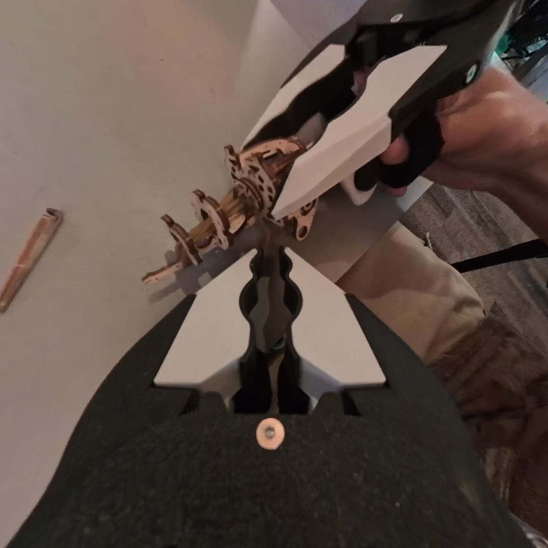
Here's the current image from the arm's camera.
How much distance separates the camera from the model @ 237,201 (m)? 0.129 m
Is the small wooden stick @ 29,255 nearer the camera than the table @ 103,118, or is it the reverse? The small wooden stick
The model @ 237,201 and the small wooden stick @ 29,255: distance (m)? 0.102 m
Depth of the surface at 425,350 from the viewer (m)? 0.239 m
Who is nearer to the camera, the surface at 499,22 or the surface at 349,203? The surface at 499,22
